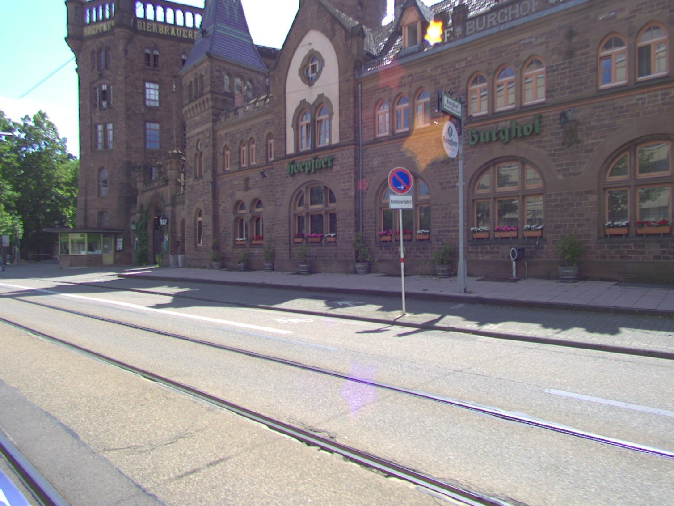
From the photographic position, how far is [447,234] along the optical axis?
1579cm

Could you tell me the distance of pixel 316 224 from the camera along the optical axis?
66.0 ft

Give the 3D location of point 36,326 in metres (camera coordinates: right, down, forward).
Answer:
(-5.90, 1.40, 8.84)

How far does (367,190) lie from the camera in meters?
18.1

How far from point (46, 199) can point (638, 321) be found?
71.2m

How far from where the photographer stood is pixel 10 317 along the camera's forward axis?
33.4 ft

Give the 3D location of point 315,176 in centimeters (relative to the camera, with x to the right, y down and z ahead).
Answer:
(-93, -325, 1952)

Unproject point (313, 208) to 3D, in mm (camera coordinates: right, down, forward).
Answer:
(-1021, -1948, 20073)

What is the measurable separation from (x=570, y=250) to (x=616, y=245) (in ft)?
4.11

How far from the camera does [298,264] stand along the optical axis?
20318 mm

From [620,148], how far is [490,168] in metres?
3.83

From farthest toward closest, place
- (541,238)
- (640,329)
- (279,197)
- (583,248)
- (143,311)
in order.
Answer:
(279,197) > (541,238) > (583,248) > (143,311) > (640,329)

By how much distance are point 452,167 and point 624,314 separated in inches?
323

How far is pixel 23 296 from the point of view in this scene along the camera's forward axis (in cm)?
1538

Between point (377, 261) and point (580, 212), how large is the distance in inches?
293

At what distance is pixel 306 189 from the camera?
2029 centimetres

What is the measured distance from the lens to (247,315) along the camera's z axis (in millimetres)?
10522

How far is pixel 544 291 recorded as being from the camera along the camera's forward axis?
1100cm

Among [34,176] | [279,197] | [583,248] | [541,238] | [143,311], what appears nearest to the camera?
[143,311]

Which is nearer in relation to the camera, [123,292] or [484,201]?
[484,201]

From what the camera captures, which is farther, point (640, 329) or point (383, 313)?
point (383, 313)

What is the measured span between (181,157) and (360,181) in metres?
16.8
